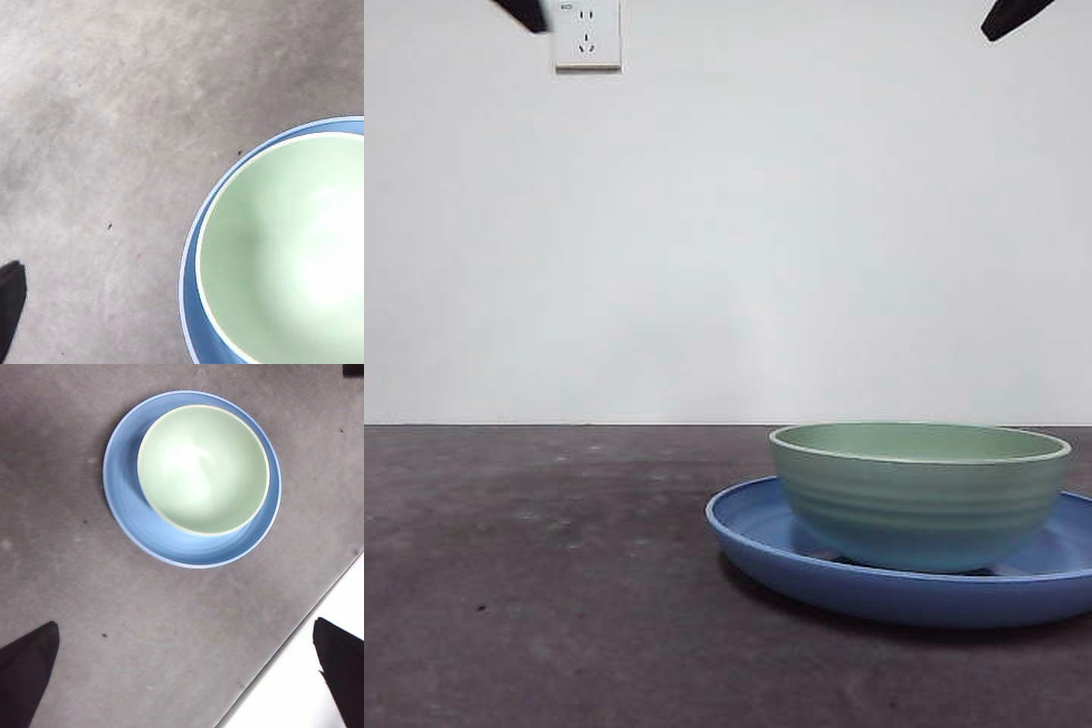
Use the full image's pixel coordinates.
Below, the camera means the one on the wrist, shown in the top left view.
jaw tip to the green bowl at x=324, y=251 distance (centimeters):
21.2
